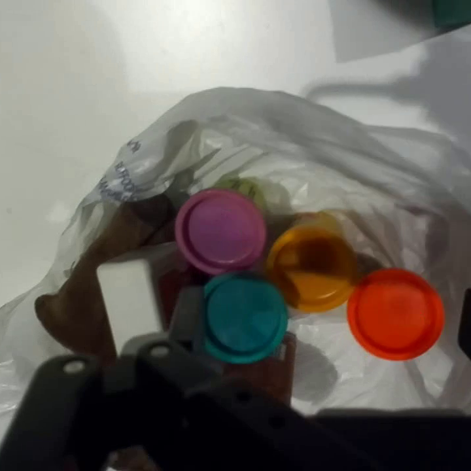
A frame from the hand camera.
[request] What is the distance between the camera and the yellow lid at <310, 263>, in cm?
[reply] 26.2
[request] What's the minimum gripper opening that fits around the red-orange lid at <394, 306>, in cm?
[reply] 5.0
